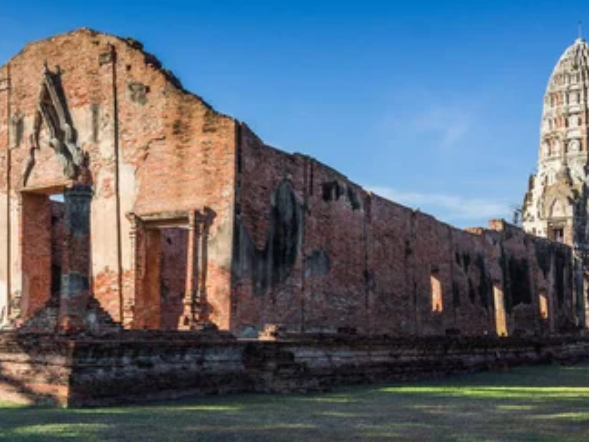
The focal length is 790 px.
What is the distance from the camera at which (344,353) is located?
12243 mm

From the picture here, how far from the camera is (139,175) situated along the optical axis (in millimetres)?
14060

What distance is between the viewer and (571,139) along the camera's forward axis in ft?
204

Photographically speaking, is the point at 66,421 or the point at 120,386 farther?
the point at 120,386

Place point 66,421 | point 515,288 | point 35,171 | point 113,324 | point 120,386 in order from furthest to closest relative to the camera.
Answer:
point 515,288 → point 35,171 → point 113,324 → point 120,386 → point 66,421

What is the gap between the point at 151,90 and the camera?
14.2 m

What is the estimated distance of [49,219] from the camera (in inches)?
653

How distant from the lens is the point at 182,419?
6.68m

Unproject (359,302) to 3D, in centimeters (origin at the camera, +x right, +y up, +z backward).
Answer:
(136, -174, -1694)

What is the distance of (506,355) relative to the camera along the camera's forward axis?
61.3ft

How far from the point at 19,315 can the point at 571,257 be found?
2350 cm

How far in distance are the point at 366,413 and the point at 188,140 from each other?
7276mm

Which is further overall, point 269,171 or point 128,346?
point 269,171

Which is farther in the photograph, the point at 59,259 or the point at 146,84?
the point at 59,259

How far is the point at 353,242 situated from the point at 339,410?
9173 mm

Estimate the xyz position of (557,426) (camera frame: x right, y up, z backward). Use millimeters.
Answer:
(2174, -1713, -6740)

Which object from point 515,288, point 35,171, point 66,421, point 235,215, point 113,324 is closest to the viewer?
point 66,421

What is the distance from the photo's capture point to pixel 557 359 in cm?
2171

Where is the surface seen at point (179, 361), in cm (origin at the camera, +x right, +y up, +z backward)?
(-137, -166, -923)

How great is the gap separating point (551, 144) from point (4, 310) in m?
54.4

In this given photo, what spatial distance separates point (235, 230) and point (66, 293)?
11.8ft

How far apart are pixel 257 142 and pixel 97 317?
4932mm

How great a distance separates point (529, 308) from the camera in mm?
26488
